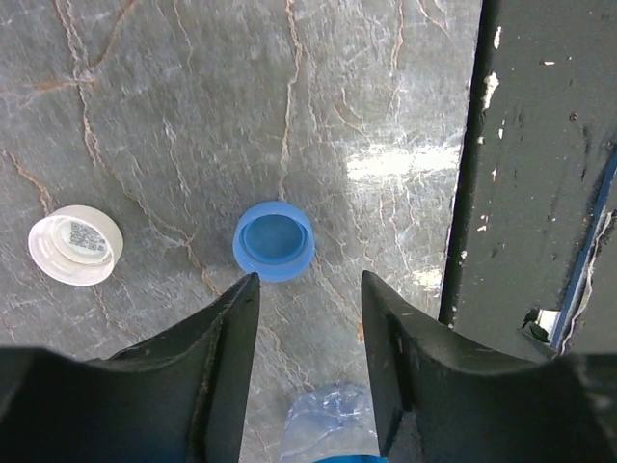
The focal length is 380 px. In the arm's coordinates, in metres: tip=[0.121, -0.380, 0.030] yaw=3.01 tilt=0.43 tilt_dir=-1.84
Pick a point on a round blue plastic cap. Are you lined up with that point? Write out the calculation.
Round blue plastic cap: at (273, 238)
Going straight down, the gripper lands at: (308, 263)
Error right in the picture ≈ -0.014 m
Error up in the picture ≈ 0.009 m
Picture right, in the arm's axes = (cos(yaw), sin(yaw)) = (cos(3.01), sin(3.01)) = (-0.991, 0.131)
Picture up, in the arm's axes = (-sin(yaw), cos(yaw)) = (-0.131, -0.991)
Move = error right · picture right + error up · picture up = -0.014 · (-0.991, 0.131) + 0.009 · (-0.131, -0.991) = (0.013, -0.011) m
Target = tip + move = (0.121, -0.380) + (0.013, -0.011) = (0.134, -0.391) m
Length of the move = √(0.013² + (-0.011)²) = 0.017 m
Lined up (within 0.02 m)? 0.017 < 0.02, so yes
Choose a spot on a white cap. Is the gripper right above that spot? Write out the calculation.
White cap: at (75, 243)
Going straight down, the gripper lands at: (308, 263)
Error right in the picture ≈ -0.095 m
Error up in the picture ≈ 0.012 m
Picture right, in the arm's axes = (cos(yaw), sin(yaw)) = (cos(3.01), sin(3.01)) = (-0.991, 0.131)
Picture up, in the arm's axes = (-sin(yaw), cos(yaw)) = (-0.131, -0.991)
Move = error right · picture right + error up · picture up = -0.095 · (-0.991, 0.131) + 0.012 · (-0.131, -0.991) = (0.093, -0.024) m
Target = tip + move = (0.121, -0.380) + (0.093, -0.024) = (0.214, -0.404) m
Length of the move = √(0.093² + (-0.024)²) = 0.096 m
Lined up (within 0.02 m)? 0.096 ≥ 0.02, so no
